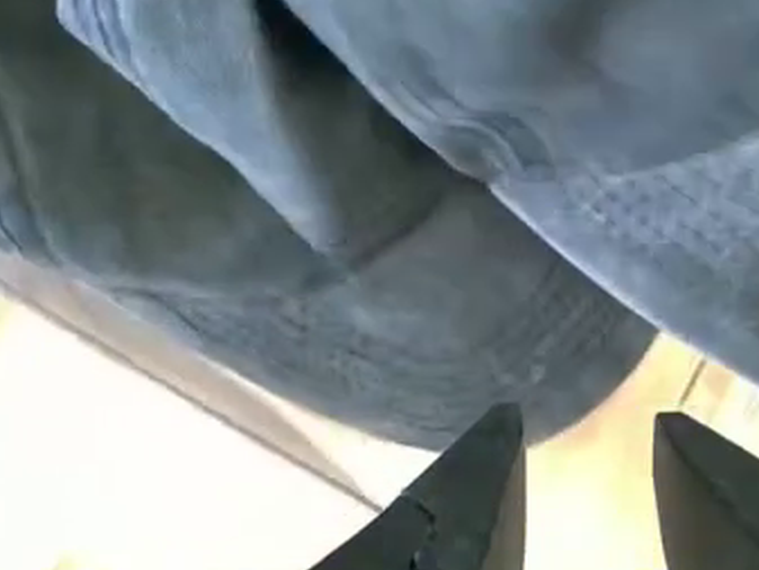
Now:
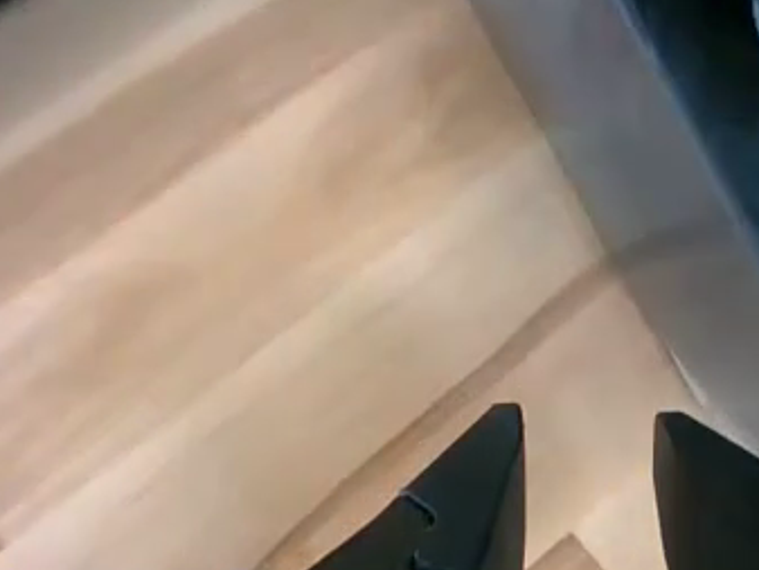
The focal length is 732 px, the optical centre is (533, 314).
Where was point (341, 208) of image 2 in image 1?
out of view
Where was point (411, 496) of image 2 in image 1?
on the gripper
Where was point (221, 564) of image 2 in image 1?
out of view
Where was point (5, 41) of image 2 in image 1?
out of view
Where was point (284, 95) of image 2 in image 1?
out of view
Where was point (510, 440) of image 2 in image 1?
on the gripper
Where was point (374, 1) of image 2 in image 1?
out of view
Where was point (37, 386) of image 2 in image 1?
out of view
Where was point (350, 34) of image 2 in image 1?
out of view
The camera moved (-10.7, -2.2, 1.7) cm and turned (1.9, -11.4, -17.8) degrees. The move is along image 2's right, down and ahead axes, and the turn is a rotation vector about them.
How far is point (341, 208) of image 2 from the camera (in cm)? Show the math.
Same point in image 1: out of view, so can't triangulate
Depth ≈ 19.9 cm
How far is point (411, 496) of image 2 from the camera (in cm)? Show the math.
Same point in image 1: it moves with the camera, so can't triangulate
Depth ≈ 7.6 cm
